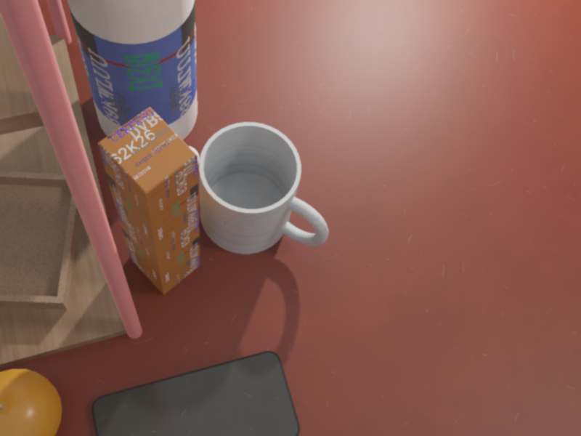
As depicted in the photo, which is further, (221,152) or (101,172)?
(101,172)

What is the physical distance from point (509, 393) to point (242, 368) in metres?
0.216

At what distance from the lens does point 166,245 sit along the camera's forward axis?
0.496 meters

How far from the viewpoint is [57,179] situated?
0.580 meters

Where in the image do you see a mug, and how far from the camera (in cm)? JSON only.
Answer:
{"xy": [253, 182], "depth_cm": 62.5}

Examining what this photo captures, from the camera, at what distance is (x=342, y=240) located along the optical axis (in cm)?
61.6

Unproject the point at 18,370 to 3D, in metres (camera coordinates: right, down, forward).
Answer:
(-0.191, 0.107, 0.505)

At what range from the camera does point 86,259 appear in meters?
0.574

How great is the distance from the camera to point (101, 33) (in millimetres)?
483

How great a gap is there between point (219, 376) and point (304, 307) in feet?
0.294

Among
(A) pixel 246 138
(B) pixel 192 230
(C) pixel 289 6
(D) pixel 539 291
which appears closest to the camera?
(B) pixel 192 230

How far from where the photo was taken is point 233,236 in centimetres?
57.0

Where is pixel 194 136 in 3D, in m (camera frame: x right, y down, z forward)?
(-0.086, -0.073, 0.641)

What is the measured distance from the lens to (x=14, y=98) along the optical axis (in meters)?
0.267

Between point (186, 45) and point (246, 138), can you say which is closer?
point (186, 45)

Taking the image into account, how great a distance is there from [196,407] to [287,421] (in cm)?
6.9

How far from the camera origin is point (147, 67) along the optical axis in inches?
20.31

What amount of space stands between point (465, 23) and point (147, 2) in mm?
385
